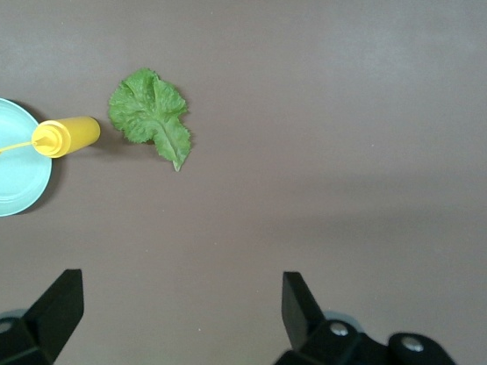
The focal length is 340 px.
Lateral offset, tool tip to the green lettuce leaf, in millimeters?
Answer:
left: 84 mm
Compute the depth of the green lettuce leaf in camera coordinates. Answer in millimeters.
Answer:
around 546 mm
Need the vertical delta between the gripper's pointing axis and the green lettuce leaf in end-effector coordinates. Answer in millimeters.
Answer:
up: 95 mm
